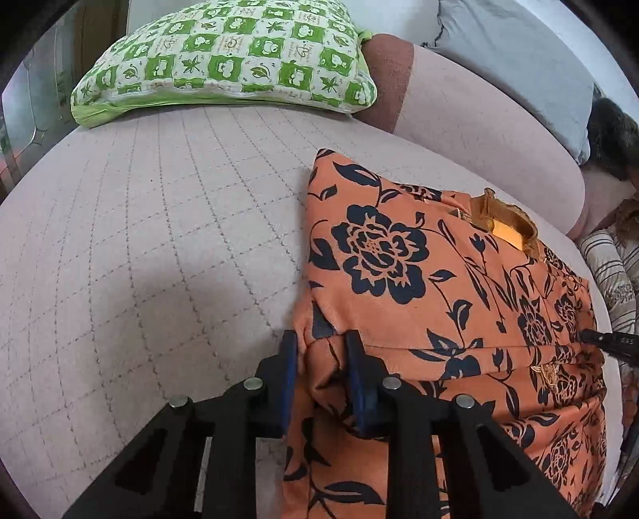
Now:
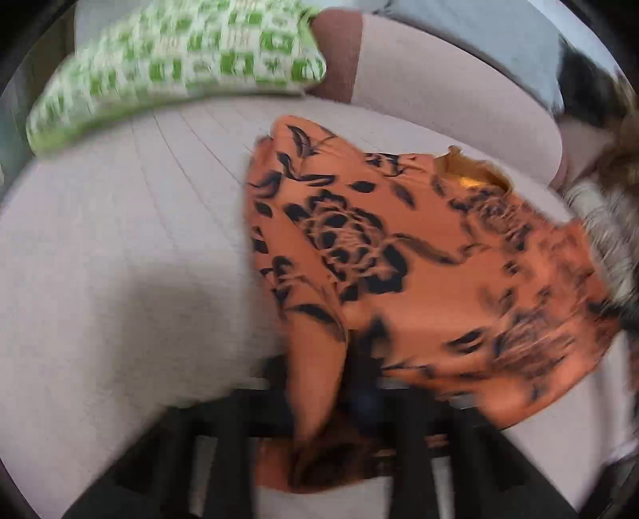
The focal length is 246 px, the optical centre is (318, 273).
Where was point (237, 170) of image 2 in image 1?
[288, 177]
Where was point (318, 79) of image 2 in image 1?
[369, 105]
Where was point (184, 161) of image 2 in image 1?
[235, 159]
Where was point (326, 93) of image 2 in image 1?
[370, 118]
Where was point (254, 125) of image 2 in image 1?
[304, 137]
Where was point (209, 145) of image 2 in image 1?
[261, 149]
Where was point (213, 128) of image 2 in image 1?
[265, 134]
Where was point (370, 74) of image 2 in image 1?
[416, 107]
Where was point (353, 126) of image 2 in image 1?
[397, 156]
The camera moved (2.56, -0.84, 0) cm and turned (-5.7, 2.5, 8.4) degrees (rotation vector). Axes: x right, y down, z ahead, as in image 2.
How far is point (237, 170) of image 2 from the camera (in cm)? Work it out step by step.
Match in image 1: (288, 177)
Lens distortion: too large to triangulate
Depth by eye ≈ 21.1 cm
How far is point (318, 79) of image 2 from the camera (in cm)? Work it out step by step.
Match in image 1: (369, 105)
Lens distortion: too large to triangulate
Depth by eye ≈ 29.9 cm
